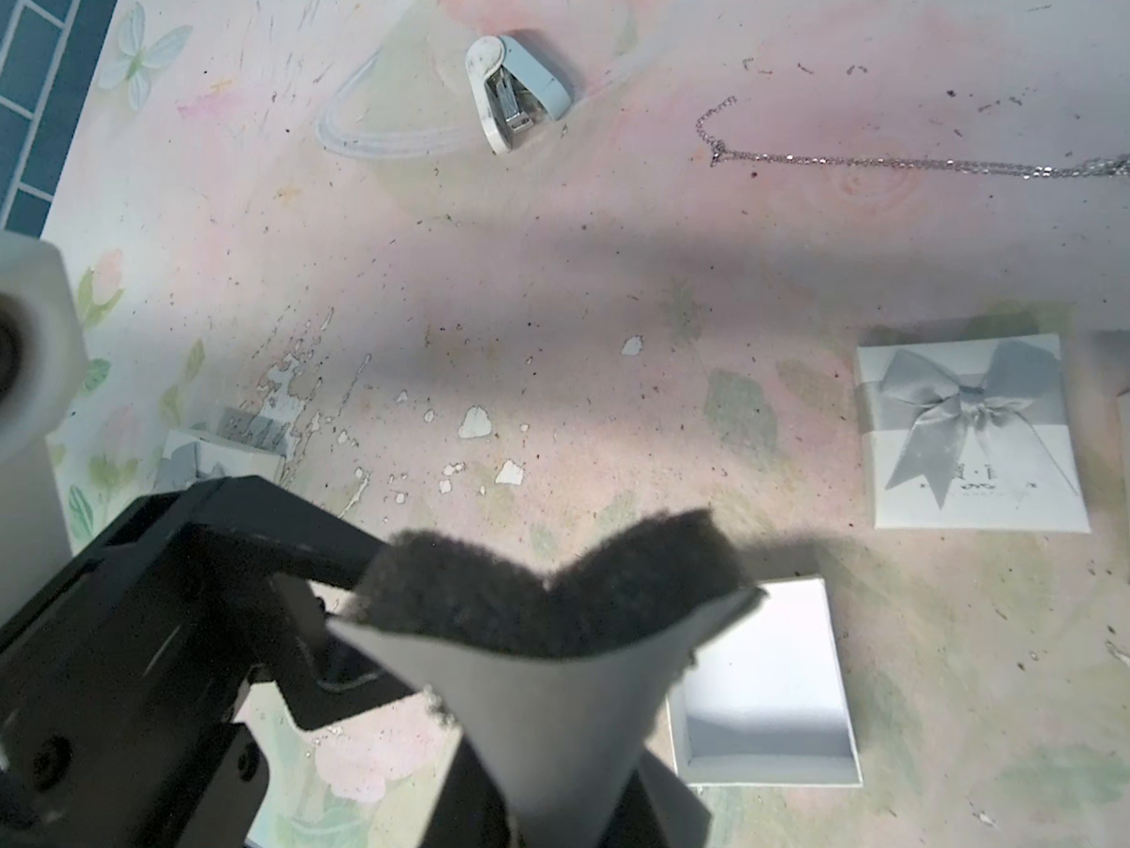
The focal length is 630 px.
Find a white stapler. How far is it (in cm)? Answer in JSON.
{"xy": [516, 89], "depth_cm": 38.7}
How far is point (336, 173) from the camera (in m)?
0.46
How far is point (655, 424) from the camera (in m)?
0.33
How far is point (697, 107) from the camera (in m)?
0.36
